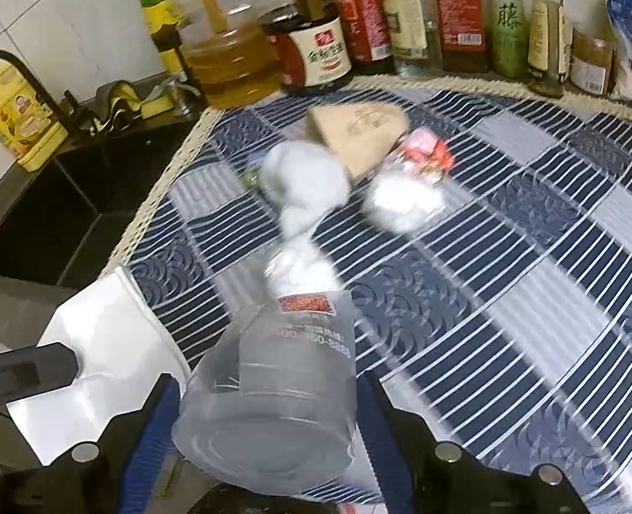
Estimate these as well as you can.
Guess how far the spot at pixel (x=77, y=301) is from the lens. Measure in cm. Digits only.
13.7

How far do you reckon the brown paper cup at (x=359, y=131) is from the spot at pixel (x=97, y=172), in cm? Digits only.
56.3

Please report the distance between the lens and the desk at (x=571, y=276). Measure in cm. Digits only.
23.0

